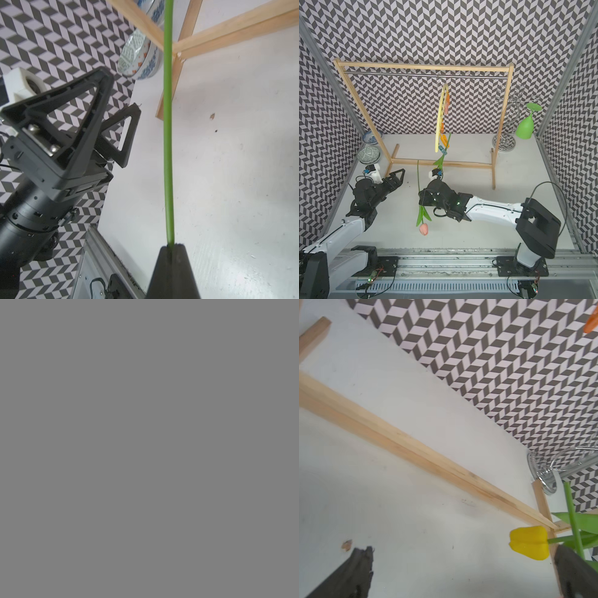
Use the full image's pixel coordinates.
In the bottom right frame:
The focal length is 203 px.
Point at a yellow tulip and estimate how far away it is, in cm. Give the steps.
Position in the image: (529, 541)
Opposite edges: (509, 545), (547, 542)
Apparent span = √((547 − 509)² + (545 − 542)²) = 38 px
Physical span ≈ 4.3 cm
Depth = focal length × physical span / apparent span = 203 × 4.3 / 38 = 23.0 cm
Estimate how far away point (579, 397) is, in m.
0.587
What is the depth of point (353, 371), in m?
0.323
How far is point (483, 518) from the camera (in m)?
0.380
